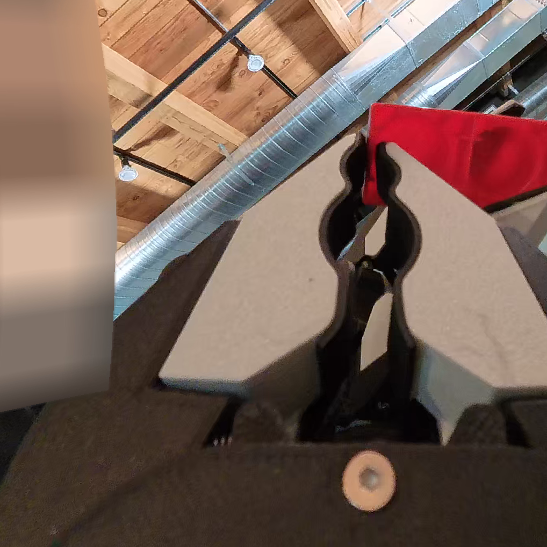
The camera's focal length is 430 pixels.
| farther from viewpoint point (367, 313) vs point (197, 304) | point (367, 313) |
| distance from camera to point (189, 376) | 0.073 metres |
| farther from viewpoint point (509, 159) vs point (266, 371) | point (509, 159) |
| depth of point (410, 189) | 0.099 metres |
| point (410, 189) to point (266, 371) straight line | 0.055 metres |
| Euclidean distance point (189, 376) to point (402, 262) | 0.055 metres |
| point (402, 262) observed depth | 0.103 metres |
